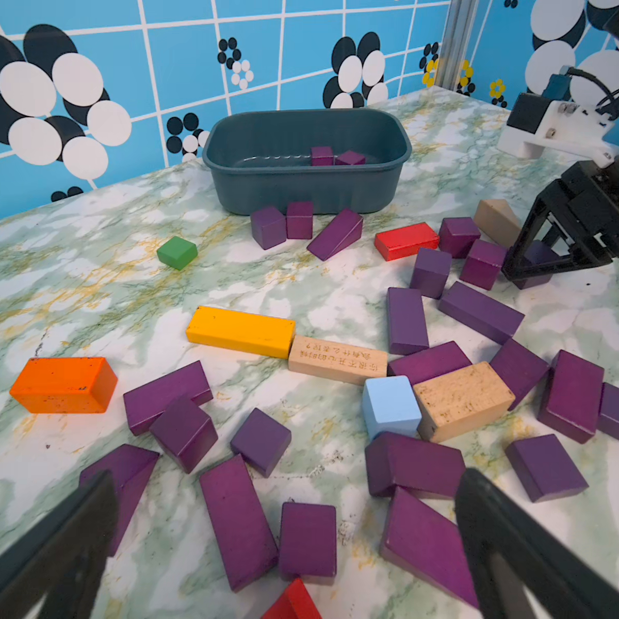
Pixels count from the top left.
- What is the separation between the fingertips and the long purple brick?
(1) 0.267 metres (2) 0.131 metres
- (2)
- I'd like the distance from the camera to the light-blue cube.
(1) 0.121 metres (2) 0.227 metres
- (2)
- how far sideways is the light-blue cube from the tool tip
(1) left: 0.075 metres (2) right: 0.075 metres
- (2)
